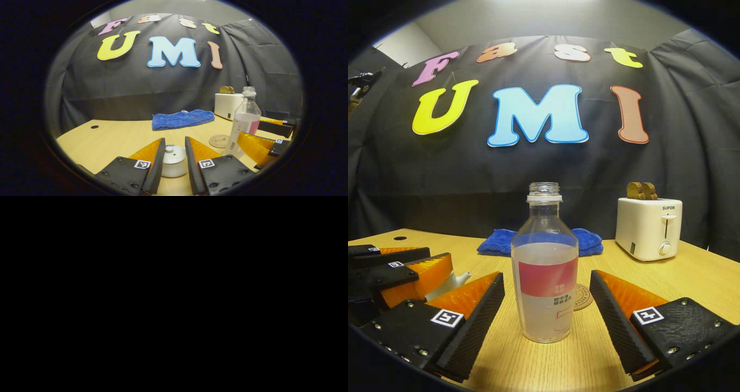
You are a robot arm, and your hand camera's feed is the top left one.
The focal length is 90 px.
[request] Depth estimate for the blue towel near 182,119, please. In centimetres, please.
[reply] Depth: 48.7 cm.
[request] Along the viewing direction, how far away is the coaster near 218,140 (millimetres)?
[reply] Estimated at 245 mm.
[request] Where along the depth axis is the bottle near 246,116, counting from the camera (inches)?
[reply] 4.5 in or so.
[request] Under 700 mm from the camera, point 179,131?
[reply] yep
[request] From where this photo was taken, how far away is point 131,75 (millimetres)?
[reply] Approximately 494 mm.
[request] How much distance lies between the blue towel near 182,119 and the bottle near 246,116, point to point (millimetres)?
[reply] About 392 mm.
